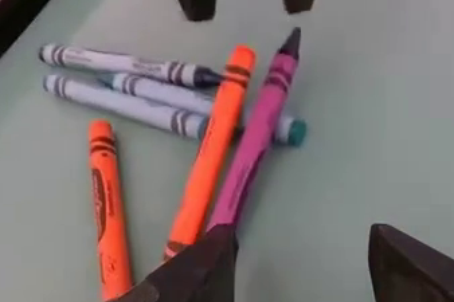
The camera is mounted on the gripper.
> Suppose you drive the end effector forward by 2.3 cm. Would you still come up short of the crayons at [191, 126]?
(A) No
(B) Yes
B
> In which direction and by how much should the end effector translate sideways to align with the crayons at [191, 126]?
(A) 3.5 cm right
(B) 3.5 cm left
B
> In its own camera frame, must the tool tip rise or drop to point straight at the crayons at [191, 126]?
(A) up
(B) down
A
